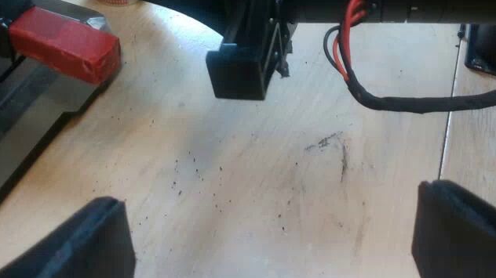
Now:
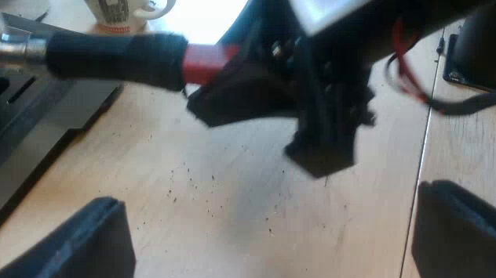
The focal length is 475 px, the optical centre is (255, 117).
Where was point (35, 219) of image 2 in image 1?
[27, 211]
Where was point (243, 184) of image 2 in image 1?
[254, 176]
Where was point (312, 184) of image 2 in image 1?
[328, 178]
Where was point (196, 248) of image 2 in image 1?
[204, 247]
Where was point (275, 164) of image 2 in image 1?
[288, 155]
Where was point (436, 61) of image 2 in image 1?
[457, 46]
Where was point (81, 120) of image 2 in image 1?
[76, 103]
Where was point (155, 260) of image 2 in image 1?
[159, 259]
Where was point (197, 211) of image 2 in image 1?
[204, 205]
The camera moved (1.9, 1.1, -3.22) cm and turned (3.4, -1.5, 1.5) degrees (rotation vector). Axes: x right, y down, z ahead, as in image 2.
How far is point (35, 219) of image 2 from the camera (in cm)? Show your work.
In image 1: (27, 211)
Lens distortion: small
With the camera's turn undone = (27, 211) rotated by (-3.4, 1.5, -1.5) degrees = (42, 245)
Shift in y = 245 - 219 = 26 px
Pixels from centre = 245 - 117 = 128 px
Depth = (focal length * move down - pixels from centre * move ahead) / shift = (475 * 1.1 - 128 * (-3.22)) / 26 = (522.5 - (-412.16)) / 26 = 934.66 / 26 = 35.9 cm
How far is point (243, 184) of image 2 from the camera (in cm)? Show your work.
In image 1: (254, 176)
Lens distortion: small
With the camera's turn undone = (254, 176) rotated by (-3.4, 1.5, -1.5) degrees = (268, 205)
Shift in x = 268 - 243 = 25 px
Pixels from centre = 268 - 255 = 13 px
Depth = (focal length * move right - pixels from centre * move ahead) / shift = (475 * 1.9 - 13 * (-3.22)) / 25 = (902.5 - (-41.86)) / 25 = 944.36 / 25 = 37.8 cm
